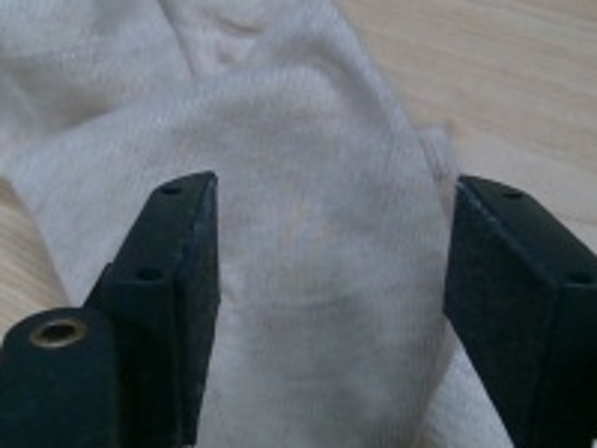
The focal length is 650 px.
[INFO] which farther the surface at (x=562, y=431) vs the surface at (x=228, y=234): The surface at (x=228, y=234)
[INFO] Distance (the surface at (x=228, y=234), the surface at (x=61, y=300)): 2 inches
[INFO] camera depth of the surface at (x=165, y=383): 3 inches
